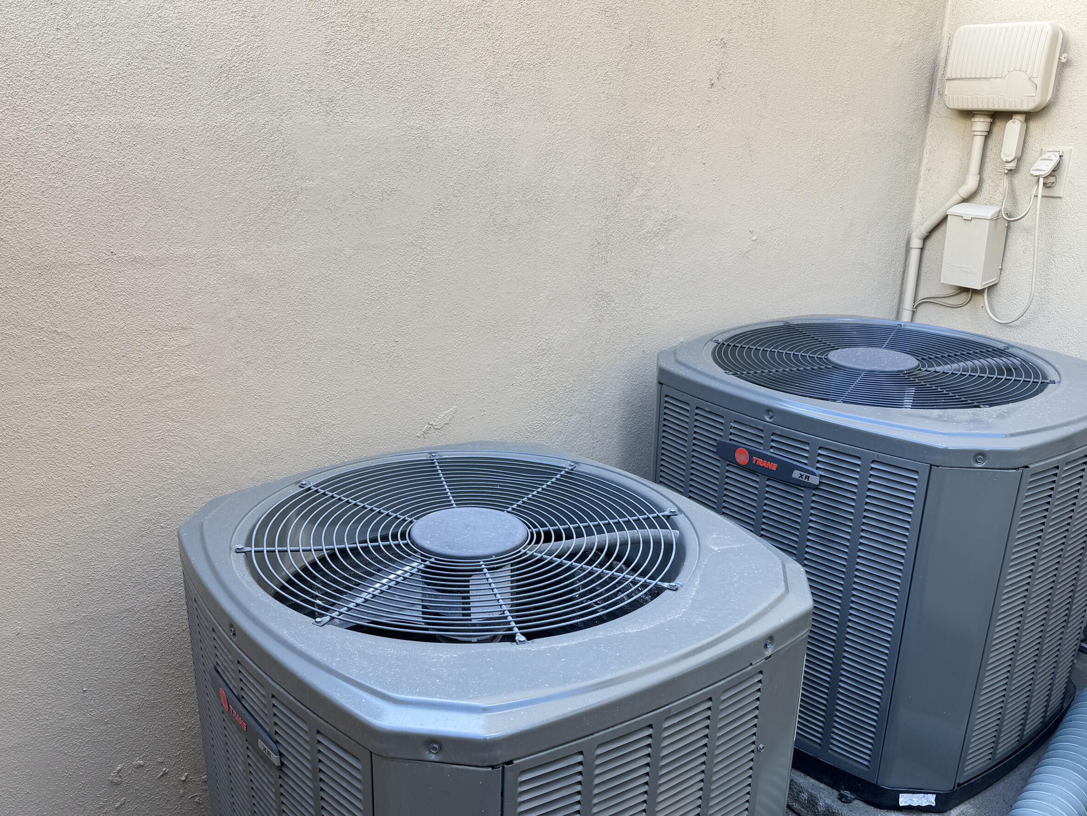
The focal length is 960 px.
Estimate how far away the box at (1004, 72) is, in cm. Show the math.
Endpoints: (945, 67), (1057, 67)
Physical size ≈ 27.1 cm
Size in pixels = 1057 − 945 = 112 px
Depth = focal length × physical size ÷ size in pixels = 960 × 27.1 ÷ 112 = 232.3 cm
